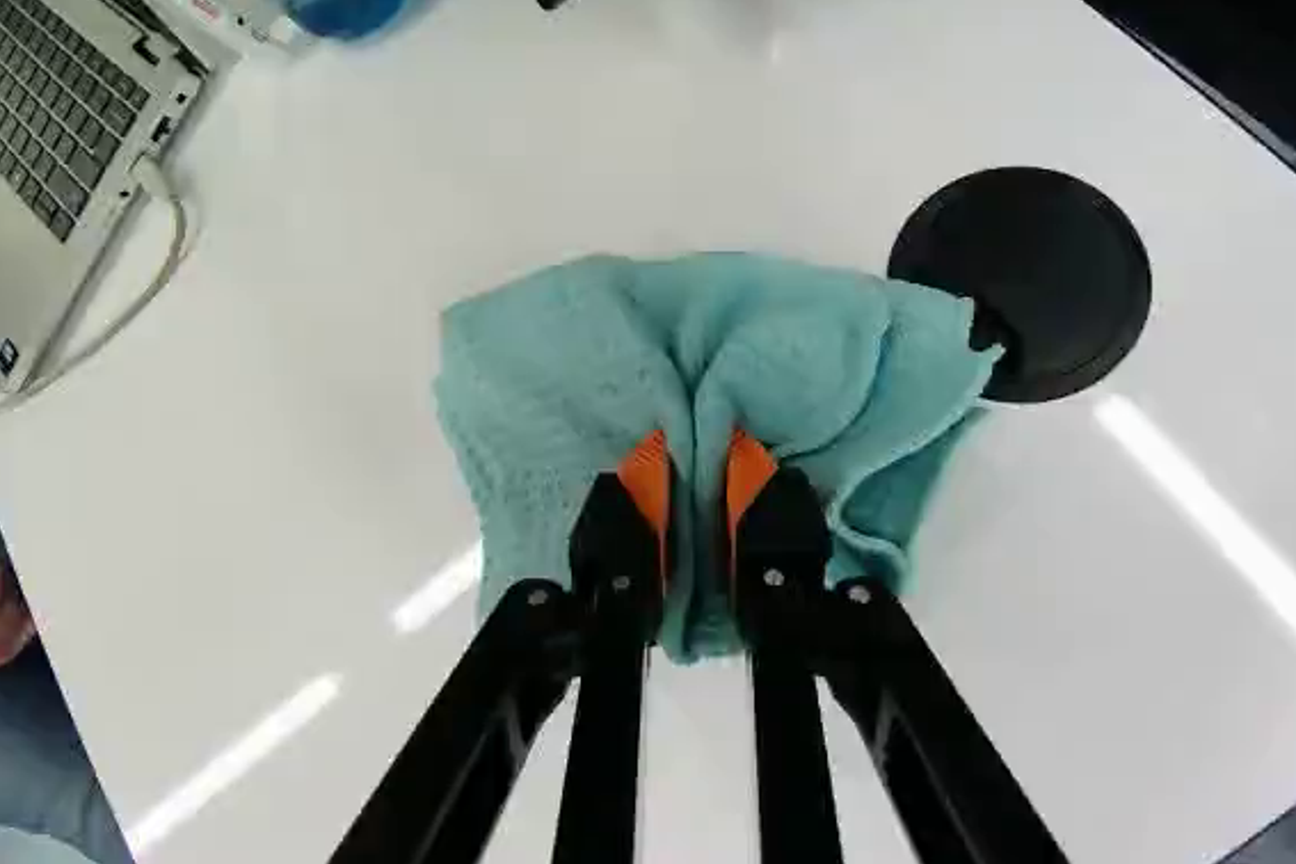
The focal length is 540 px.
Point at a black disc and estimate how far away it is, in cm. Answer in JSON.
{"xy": [1025, 241], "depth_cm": 20.1}
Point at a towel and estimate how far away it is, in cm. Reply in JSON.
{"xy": [842, 366], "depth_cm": 18.0}
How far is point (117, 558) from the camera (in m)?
0.28
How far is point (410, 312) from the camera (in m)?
0.26
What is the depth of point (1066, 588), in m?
0.18
